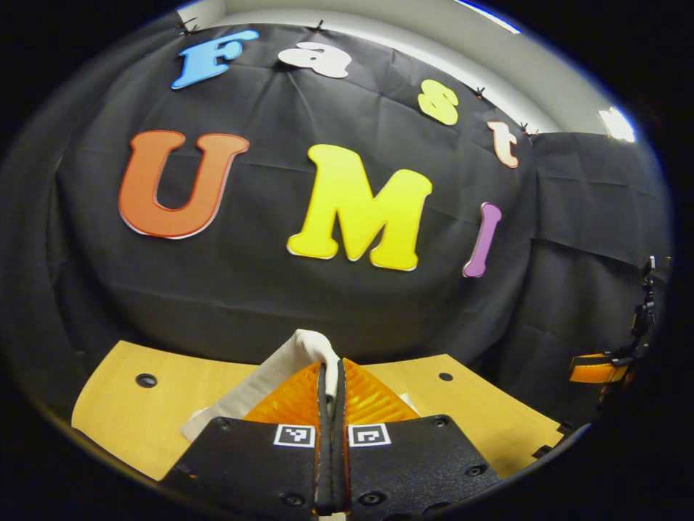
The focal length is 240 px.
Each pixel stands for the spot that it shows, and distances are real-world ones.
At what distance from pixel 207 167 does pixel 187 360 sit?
0.508m

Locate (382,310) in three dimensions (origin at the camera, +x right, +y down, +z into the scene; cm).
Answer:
(9.6, 14.9, 59.8)

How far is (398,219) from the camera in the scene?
56.5cm

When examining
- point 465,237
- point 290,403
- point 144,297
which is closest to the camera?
point 290,403

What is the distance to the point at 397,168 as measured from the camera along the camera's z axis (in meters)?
0.548

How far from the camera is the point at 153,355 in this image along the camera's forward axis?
0.356m

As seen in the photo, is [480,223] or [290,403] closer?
[290,403]

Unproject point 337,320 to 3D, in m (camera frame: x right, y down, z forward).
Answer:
(-0.023, 0.168, 0.555)

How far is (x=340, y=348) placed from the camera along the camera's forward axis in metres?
0.578

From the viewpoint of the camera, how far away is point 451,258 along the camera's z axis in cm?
65.5

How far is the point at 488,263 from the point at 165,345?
104.3cm

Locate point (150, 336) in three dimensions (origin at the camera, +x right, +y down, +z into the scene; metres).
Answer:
(-0.493, 0.217, 0.395)

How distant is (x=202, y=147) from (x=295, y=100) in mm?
258

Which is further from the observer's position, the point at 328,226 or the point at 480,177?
the point at 480,177

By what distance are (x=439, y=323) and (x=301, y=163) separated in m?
0.672

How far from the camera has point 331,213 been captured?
500 millimetres

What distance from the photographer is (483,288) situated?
0.739m

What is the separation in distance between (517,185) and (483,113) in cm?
38.1

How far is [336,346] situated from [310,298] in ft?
0.582

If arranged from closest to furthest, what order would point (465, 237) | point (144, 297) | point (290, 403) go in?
point (290, 403), point (144, 297), point (465, 237)

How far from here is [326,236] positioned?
506mm

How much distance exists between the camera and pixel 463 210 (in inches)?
25.86

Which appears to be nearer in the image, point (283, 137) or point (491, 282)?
point (283, 137)
